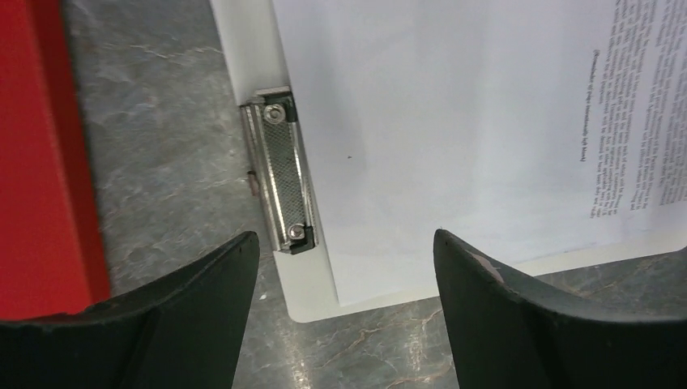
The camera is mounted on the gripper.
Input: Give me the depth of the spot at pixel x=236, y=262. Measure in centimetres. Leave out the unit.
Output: 12
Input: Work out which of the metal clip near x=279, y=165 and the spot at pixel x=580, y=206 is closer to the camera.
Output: metal clip near x=279, y=165
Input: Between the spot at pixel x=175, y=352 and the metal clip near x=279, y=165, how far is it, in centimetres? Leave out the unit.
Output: 13
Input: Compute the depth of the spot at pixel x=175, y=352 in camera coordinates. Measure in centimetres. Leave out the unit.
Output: 8
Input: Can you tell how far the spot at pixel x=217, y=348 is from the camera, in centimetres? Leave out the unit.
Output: 10
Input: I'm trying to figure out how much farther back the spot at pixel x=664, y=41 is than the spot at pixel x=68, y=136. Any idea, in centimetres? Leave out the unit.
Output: 3
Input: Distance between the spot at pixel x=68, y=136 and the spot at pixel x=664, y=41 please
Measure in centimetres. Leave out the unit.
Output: 33
